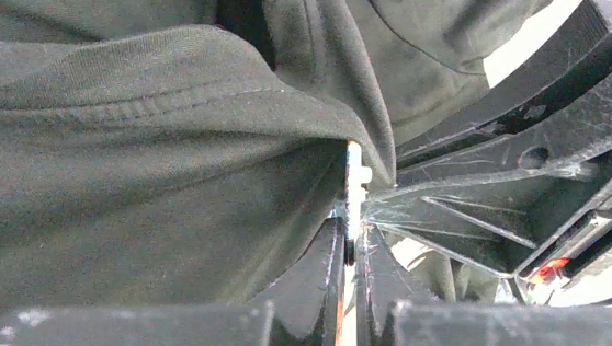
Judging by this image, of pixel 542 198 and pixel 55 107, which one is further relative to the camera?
pixel 542 198

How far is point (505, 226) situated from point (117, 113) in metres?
0.144

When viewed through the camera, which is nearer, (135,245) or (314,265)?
(314,265)

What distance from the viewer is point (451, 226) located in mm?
194

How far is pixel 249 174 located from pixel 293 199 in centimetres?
1.8

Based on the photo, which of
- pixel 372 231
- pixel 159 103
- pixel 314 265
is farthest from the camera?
pixel 159 103

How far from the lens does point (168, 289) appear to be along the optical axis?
7.17 inches

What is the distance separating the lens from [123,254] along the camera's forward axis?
0.172m

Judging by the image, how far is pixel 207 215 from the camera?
0.578 ft

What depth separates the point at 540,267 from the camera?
0.181 m

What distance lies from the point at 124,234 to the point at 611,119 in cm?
16.3

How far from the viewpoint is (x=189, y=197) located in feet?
0.570

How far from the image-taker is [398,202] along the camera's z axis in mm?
182

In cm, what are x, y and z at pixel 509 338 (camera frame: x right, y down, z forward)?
(1.4, 1.2, 3.2)

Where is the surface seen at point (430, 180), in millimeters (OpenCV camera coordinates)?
(46, 3, 173)

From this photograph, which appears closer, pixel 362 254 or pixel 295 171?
pixel 362 254

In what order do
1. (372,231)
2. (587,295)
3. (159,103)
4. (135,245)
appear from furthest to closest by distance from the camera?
1. (587,295)
2. (135,245)
3. (159,103)
4. (372,231)

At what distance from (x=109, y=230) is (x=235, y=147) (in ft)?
0.169

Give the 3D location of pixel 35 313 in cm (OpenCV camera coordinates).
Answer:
(-1.9, 1.0, 3.6)

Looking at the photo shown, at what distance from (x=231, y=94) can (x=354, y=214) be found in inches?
2.23

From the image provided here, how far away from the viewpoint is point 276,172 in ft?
0.568

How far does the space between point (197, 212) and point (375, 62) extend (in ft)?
0.419

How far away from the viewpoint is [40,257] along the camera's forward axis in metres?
0.160
